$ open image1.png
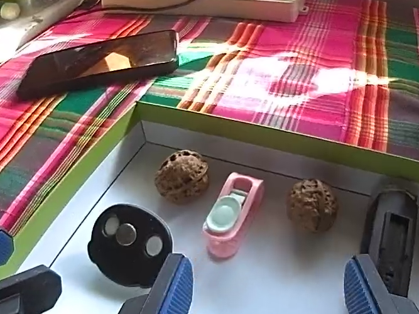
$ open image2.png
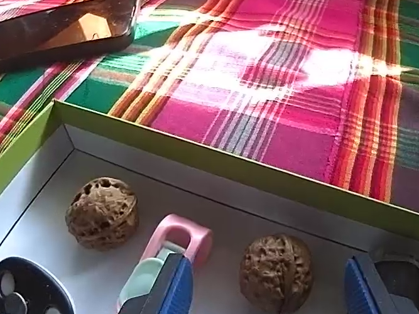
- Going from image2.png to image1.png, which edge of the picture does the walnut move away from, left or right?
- right
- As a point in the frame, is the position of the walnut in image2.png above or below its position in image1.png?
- below
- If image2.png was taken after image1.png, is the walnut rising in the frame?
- no
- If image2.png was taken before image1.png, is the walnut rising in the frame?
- yes
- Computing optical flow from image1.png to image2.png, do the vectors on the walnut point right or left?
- right
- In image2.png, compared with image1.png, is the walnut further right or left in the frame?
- right
